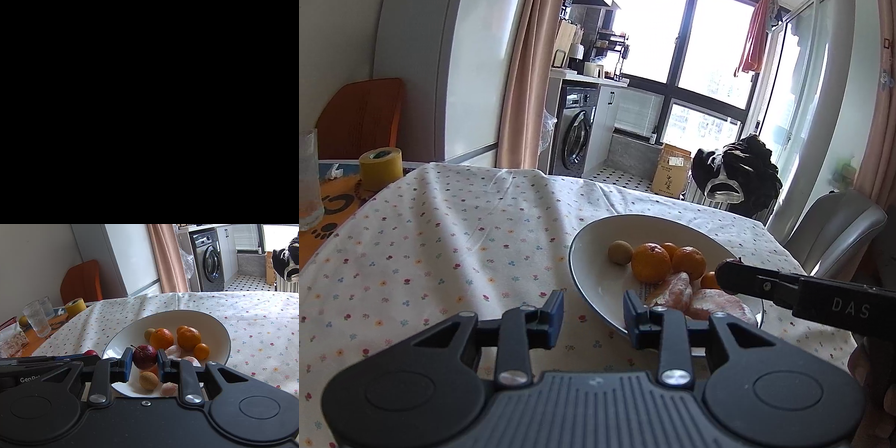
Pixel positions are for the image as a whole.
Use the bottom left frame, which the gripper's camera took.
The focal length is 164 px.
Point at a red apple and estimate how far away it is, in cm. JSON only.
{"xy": [145, 356], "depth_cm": 12.4}
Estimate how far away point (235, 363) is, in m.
0.214
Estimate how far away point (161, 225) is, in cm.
112.8
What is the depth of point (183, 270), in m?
1.321
